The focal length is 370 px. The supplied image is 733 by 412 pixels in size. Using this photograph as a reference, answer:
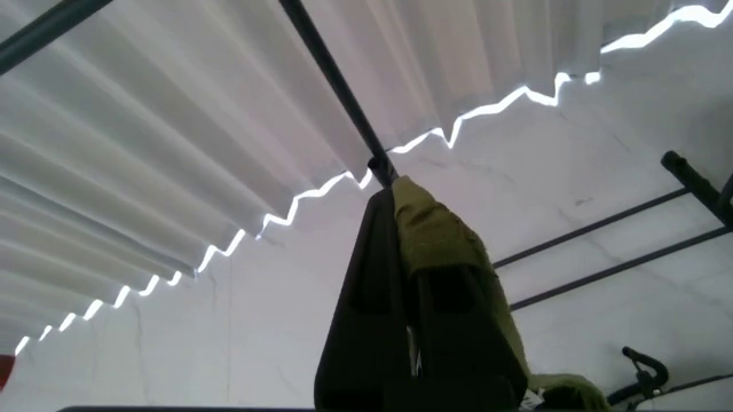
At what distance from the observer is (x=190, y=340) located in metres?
1.580

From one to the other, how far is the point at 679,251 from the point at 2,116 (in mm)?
1966

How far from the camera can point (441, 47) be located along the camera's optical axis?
129.1 centimetres

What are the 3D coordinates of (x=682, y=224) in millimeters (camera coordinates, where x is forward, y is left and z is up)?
(1036, -890, -52)

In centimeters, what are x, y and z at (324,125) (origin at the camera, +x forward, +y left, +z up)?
(139.0, 15.5, 30.6)

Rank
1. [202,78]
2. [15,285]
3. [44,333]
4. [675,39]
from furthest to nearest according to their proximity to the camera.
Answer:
[44,333], [15,285], [675,39], [202,78]

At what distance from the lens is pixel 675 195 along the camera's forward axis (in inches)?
42.44

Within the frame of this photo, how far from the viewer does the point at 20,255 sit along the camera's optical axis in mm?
1490

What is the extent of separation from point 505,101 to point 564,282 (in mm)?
774

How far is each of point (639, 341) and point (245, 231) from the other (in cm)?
148.2

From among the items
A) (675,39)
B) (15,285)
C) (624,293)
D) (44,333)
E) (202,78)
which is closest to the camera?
(624,293)

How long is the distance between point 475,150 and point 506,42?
1.307ft

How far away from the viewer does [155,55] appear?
42.72 inches

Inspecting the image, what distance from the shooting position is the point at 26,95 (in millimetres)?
1050

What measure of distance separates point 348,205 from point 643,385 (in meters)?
1.114

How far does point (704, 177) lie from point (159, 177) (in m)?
1.767

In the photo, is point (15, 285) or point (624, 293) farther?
point (15, 285)

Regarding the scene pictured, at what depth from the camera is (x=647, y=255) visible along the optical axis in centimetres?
103.4

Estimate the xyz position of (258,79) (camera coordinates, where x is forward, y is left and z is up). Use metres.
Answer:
(1.188, 0.348, 0.411)

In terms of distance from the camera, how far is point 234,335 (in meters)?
1.494

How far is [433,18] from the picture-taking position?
120.3 centimetres

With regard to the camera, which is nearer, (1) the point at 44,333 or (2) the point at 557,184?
(2) the point at 557,184

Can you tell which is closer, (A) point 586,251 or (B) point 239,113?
(A) point 586,251
